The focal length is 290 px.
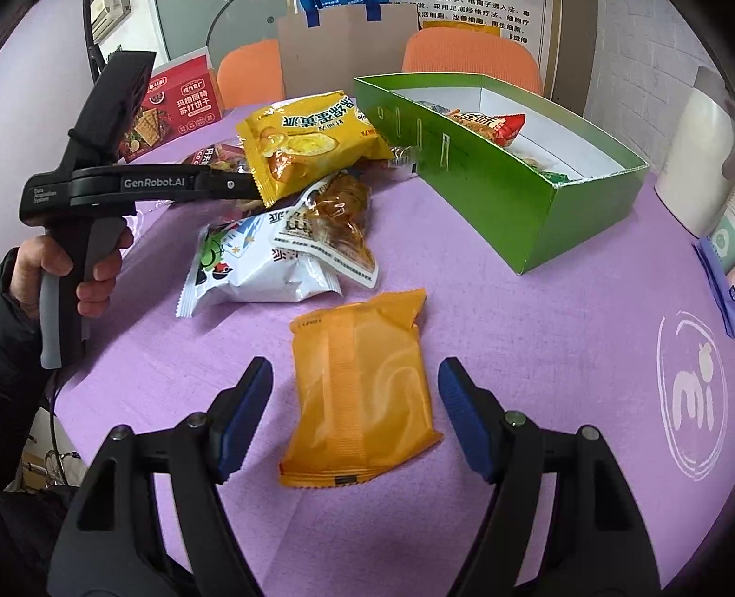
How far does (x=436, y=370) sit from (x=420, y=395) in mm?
28

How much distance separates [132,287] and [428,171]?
26.8 cm

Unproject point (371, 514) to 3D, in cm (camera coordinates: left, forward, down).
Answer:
(-0.3, 9.7, 9.3)

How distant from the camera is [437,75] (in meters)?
0.29

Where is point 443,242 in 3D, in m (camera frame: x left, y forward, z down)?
(-0.052, 0.186, -0.038)

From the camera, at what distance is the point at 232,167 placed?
229mm

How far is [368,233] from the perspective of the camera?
194 mm

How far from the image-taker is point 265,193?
162 millimetres

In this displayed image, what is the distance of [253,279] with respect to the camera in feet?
0.46

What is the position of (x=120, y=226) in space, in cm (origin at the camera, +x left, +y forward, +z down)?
(15.4, 12.5, -4.4)

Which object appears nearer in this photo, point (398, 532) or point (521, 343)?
point (398, 532)

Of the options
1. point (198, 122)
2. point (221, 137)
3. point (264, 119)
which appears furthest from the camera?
point (198, 122)

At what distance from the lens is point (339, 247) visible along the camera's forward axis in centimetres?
15.4

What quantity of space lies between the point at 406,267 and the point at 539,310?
0.09 m

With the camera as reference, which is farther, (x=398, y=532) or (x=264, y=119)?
(x=264, y=119)

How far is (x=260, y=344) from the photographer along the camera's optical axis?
0.485 feet

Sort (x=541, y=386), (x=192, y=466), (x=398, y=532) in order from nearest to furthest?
1. (x=192, y=466)
2. (x=398, y=532)
3. (x=541, y=386)

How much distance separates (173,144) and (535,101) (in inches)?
23.16

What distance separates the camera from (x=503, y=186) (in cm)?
14.6

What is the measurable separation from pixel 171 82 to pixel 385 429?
0.62 metres

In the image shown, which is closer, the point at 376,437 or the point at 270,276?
the point at 376,437

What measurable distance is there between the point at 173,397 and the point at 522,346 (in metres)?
0.20

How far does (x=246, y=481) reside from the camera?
4.11 inches
